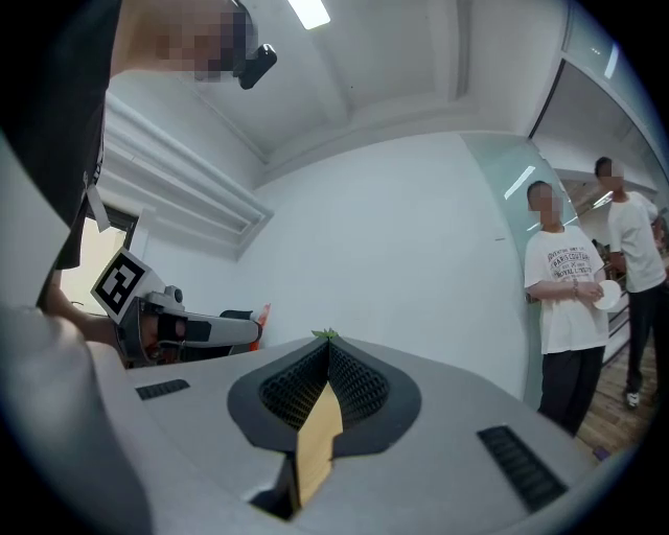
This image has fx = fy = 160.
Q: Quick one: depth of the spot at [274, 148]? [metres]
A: around 1.976 metres
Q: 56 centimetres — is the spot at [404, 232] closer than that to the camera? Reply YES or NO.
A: NO
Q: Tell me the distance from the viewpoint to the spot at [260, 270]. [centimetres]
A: around 141.3 centimetres
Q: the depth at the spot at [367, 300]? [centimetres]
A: around 100.6 centimetres
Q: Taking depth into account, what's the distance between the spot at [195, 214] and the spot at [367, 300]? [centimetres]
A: around 170.5 centimetres
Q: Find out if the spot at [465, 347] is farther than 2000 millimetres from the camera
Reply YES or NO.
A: NO
